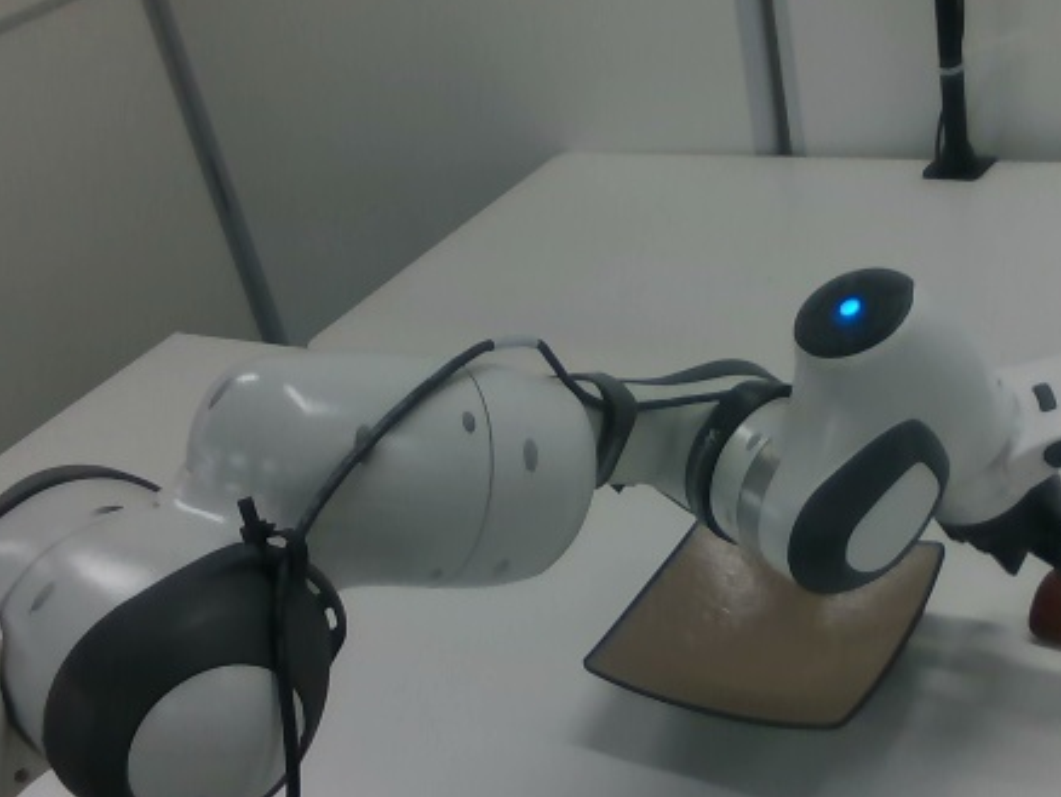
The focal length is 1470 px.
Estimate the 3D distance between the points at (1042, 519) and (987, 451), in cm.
9.4
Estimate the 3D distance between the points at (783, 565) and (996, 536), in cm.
17.7
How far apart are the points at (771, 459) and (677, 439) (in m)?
0.072
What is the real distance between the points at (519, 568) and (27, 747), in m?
0.220
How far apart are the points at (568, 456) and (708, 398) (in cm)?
21.6
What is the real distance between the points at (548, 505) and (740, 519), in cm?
19.9
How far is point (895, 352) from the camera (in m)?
0.786
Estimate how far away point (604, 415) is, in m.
0.822
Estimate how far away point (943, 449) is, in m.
0.835
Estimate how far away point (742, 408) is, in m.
0.859
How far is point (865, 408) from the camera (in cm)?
79.7
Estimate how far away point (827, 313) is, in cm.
81.0
